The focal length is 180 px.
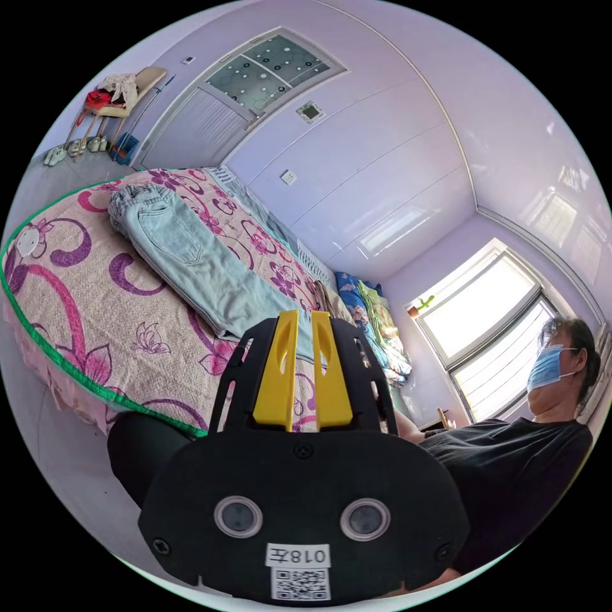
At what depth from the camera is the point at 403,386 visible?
1468 mm

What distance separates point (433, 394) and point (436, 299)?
1.06 metres

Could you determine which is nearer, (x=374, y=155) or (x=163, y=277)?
(x=163, y=277)

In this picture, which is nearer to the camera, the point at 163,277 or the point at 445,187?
the point at 163,277

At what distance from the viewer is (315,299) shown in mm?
1084

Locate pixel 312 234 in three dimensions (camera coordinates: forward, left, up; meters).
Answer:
(1.752, -0.039, 0.789)

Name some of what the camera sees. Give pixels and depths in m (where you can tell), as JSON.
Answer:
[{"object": "light blue jeans", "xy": [190, 261], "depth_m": 0.374}, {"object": "floral bed", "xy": [71, 307]}]

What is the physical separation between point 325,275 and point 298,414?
4.812ft

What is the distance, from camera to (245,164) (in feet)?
3.94

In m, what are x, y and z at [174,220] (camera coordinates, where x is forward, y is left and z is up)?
(0.364, 0.360, 0.243)

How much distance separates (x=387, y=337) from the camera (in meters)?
1.40

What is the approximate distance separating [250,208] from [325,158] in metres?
0.87

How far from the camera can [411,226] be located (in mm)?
1778

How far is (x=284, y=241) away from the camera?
4.158 feet

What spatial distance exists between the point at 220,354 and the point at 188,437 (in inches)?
6.85

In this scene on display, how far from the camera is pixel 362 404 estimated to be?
2.57 inches

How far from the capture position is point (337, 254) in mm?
1936

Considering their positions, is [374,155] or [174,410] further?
[374,155]
